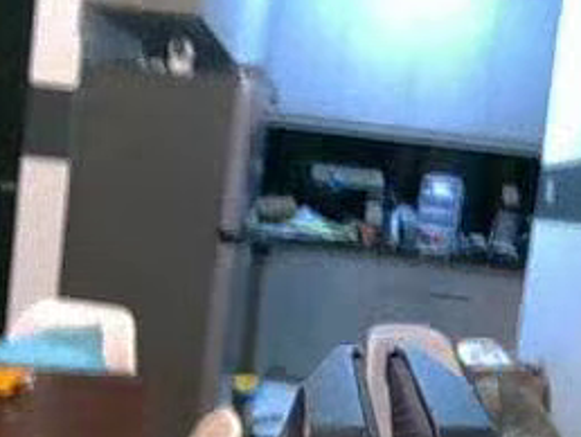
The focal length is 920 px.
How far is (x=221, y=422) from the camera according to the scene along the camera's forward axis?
3.121 feet

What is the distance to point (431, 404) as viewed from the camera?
91 millimetres

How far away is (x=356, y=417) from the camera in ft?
0.294

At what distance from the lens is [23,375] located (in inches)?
46.71

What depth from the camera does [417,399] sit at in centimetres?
9.5
